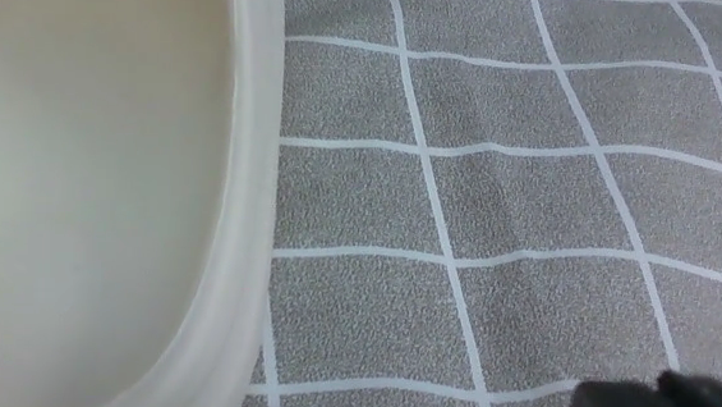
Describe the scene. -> A smooth off-white object with a curved rim, like a dish or container, fills the left side of the view. It rests on a grey cloth with a grid of white lines. A blurry dark shape, possibly part of the gripper, shows in the bottom-right corner.
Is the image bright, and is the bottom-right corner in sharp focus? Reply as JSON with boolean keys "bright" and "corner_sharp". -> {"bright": false, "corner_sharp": false}
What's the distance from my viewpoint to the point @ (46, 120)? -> The estimated depth of the point @ (46, 120) from the camera is 10.1 in.
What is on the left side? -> Part of a smooth, off-white, rounded dish-like object
